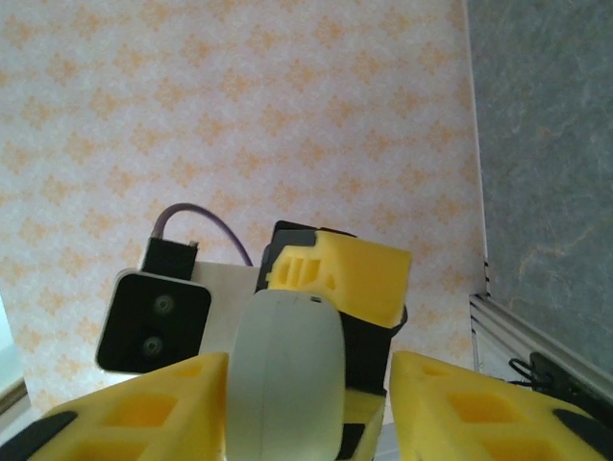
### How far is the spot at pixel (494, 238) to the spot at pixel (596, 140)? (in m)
0.267 metres

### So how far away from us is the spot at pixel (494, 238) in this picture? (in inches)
24.5 inches

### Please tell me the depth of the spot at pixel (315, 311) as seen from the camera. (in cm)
8.9 centimetres

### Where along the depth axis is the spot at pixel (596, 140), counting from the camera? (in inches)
14.8 inches

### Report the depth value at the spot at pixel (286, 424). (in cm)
7.7 centimetres

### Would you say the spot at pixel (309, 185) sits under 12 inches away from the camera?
no

